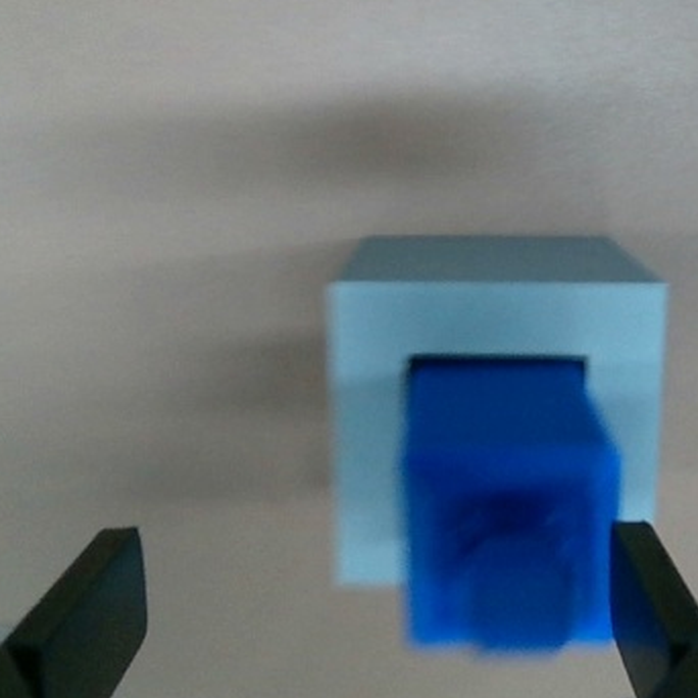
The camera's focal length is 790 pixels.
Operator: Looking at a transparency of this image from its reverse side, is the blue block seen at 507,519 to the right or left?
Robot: left
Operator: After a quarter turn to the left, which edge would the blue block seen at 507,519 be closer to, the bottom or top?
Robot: top
